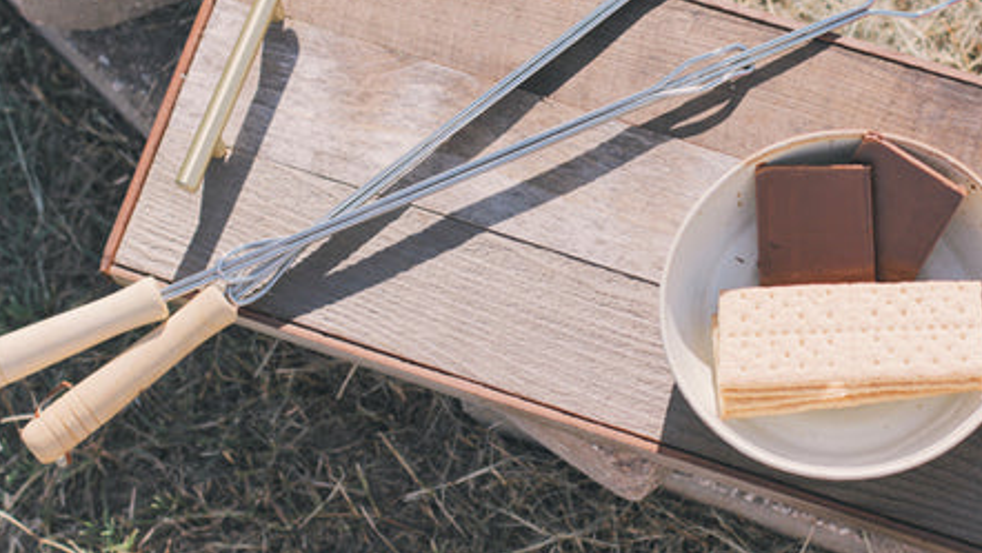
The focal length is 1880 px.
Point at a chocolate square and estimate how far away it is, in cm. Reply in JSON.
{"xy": [905, 207], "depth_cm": 79.1}
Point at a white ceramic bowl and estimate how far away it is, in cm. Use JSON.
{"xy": [865, 425], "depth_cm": 79.7}
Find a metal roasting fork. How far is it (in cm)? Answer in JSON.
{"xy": [269, 252], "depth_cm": 81.7}
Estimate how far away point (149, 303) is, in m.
0.812
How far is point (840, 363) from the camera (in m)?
0.775
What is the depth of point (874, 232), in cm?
79.4
